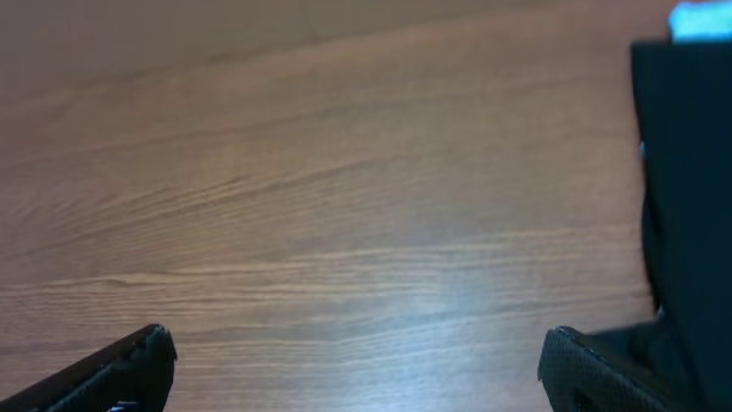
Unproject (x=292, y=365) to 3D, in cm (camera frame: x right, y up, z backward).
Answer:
(-6.9, -14.9, -37.0)

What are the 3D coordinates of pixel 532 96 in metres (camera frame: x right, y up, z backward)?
(0.207, 0.135, -0.492)

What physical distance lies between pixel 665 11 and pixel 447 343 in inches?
20.91

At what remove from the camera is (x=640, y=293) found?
0.353 m

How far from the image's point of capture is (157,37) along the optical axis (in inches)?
23.69

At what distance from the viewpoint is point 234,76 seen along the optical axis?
0.616 m

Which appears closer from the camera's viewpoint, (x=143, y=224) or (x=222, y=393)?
(x=222, y=393)

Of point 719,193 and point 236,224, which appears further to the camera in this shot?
point 236,224

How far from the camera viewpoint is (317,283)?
1.342 ft

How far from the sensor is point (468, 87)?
519mm

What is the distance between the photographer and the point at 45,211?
0.529 metres

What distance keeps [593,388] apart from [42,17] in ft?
2.555

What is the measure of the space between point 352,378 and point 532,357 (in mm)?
157

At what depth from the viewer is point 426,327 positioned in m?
0.368

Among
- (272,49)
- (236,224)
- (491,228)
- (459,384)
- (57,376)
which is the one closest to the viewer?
(57,376)

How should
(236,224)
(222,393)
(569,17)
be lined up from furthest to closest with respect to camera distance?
(569,17) > (236,224) > (222,393)

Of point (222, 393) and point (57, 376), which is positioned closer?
point (57, 376)

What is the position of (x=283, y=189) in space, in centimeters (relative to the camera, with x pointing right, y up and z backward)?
(-10.1, 2.0, -48.1)

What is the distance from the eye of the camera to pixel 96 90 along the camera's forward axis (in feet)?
2.165

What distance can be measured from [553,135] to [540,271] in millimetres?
170

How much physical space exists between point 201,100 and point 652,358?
621 mm

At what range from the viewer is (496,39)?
1.829 feet

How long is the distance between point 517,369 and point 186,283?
34.5cm
